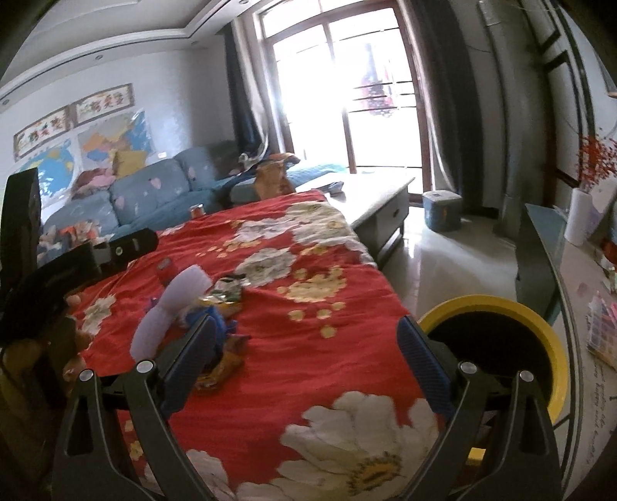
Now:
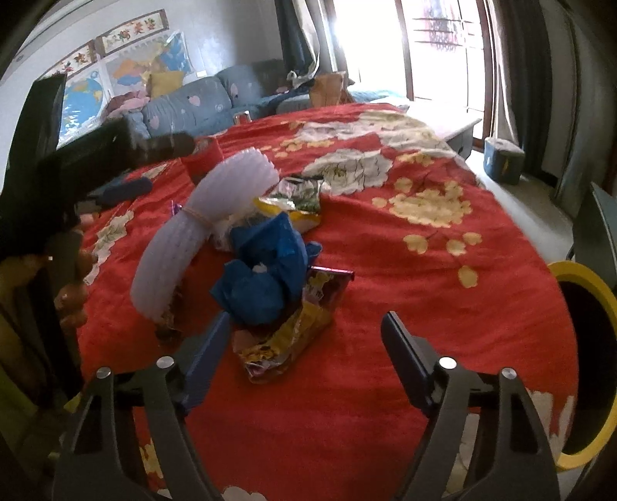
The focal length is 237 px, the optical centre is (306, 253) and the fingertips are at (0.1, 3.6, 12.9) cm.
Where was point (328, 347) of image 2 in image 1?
[241, 375]
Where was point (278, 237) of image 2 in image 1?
[210, 319]
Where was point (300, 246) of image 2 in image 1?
[221, 324]
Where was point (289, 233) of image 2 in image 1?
[215, 317]
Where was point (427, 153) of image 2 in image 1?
[323, 244]
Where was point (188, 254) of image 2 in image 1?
[163, 329]
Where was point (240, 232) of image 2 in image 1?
[191, 316]
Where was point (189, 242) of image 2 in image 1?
[163, 323]
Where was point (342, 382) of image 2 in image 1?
[247, 391]
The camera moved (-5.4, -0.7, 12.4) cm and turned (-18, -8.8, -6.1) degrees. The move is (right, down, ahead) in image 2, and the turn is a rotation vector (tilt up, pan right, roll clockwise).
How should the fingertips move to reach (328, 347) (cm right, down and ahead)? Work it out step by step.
Same point in image 1: (241, 375)
Lens distortion: too large to triangulate
Estimated depth ≈ 12.8 cm
Right of the camera ≈ 1.3 cm
Down from the camera ≈ 5.3 cm
From the fingertips = (right, down, depth) - fingertips = (1.3, 5.3, 12.8) - (0.1, 3.6, 12.9) = (1.2, 1.7, -0.1) cm
Between the fingers? maybe
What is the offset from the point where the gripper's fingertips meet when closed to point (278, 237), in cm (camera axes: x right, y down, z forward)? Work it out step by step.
Same point in image 1: (210, 319)
Lens distortion: too large to triangulate
Estimated depth ≈ 14.6 cm
Right of the camera = (x - centre x) * depth / focal length = (278 - 306) * 14.6 / 237 = -1.7 cm
Down from the camera = (y - centre y) * depth / focal length = (237 - 253) * 14.6 / 237 = -1.0 cm
From the fingertips = (right, down, depth) - fingertips = (-1.7, -1.0, 14.6) - (0.1, 3.6, 12.9) = (-1.8, -4.6, 1.7) cm
Between the fingers? no
